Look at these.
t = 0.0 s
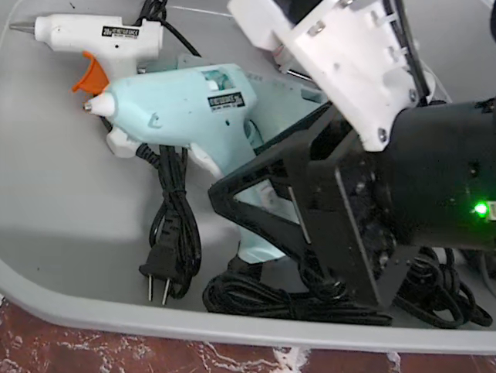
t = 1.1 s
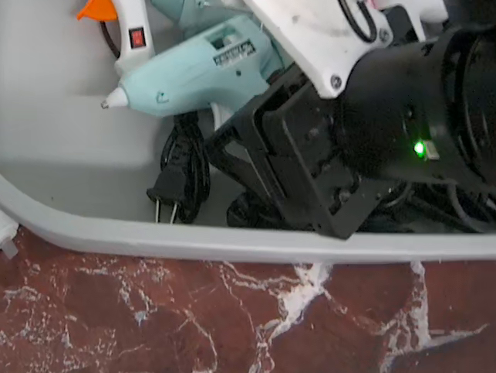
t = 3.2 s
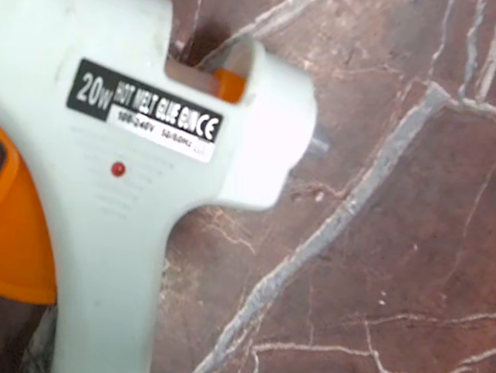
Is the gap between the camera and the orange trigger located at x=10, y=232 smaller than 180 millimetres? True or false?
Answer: True.
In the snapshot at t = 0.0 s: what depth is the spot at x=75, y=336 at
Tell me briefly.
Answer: Estimated at 317 millimetres.
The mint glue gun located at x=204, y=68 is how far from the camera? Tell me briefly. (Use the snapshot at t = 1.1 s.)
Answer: Estimated at 323 millimetres.
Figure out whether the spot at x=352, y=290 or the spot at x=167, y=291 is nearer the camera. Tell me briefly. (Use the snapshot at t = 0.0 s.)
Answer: The spot at x=352, y=290.
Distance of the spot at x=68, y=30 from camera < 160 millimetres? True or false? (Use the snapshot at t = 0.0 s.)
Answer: False.
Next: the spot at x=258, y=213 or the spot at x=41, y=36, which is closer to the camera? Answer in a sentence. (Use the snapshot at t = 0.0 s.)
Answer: It looks like the spot at x=258, y=213 is nearer.
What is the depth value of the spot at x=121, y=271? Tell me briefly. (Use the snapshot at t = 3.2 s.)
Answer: 103 millimetres, roughly.
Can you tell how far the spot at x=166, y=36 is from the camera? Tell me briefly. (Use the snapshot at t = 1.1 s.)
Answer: Close to 384 millimetres.
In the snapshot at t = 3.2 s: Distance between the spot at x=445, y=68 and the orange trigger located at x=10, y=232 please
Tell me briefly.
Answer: About 105 millimetres, straight-line.
